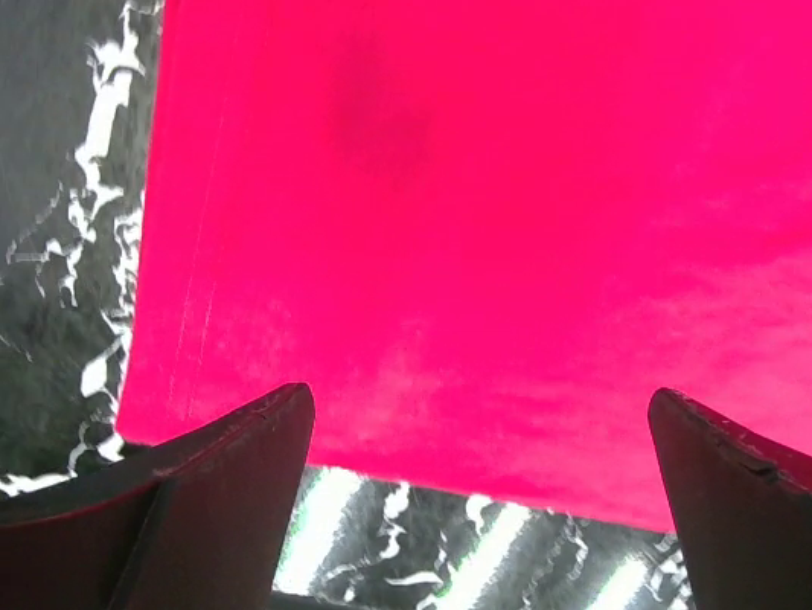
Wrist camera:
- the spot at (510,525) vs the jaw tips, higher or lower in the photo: Lower.
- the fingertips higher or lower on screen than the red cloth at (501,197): Lower.
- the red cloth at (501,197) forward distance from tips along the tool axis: 67 mm.
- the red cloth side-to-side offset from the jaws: 6 mm right.
